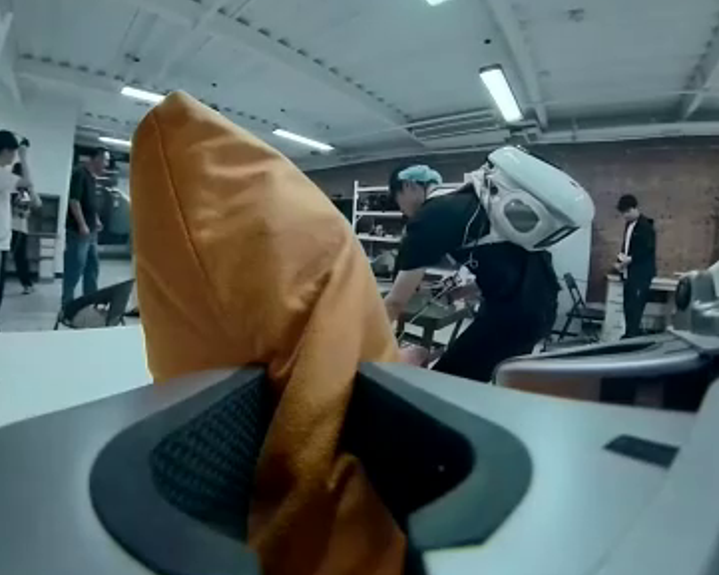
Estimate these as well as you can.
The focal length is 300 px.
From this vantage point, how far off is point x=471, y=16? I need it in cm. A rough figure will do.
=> I'd estimate 181 cm.
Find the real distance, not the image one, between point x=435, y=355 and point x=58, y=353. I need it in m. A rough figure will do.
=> That's roughly 1.89 m.
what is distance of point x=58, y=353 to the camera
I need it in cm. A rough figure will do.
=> It's 48 cm away.
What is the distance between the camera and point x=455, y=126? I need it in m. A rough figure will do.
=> About 3.97 m.
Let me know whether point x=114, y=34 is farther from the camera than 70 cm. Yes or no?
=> Yes.
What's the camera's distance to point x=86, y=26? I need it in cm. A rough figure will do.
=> Around 137 cm.
